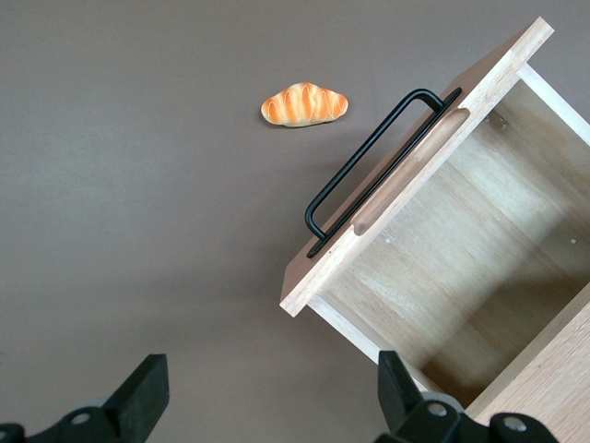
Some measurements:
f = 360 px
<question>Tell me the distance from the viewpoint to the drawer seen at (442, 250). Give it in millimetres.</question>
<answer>roughly 400 millimetres</answer>
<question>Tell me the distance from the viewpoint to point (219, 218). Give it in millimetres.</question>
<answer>roughly 588 millimetres</answer>
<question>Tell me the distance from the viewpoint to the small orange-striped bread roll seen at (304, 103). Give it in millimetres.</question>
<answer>roughly 538 millimetres</answer>
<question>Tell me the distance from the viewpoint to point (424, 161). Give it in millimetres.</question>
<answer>roughly 277 millimetres</answer>
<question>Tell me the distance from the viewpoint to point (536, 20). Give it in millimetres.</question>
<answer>roughly 259 millimetres</answer>
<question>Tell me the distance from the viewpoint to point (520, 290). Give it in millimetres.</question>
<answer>roughly 401 millimetres</answer>
